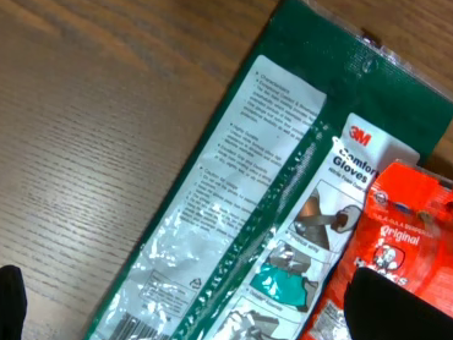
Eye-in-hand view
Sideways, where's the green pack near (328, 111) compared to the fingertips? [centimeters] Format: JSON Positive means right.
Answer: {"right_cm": 9.6}
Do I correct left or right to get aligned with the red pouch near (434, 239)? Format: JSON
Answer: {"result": "right"}
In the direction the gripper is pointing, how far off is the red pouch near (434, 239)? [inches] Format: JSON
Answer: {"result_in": 5.1}
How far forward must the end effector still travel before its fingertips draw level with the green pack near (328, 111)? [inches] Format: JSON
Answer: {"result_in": 6.6}
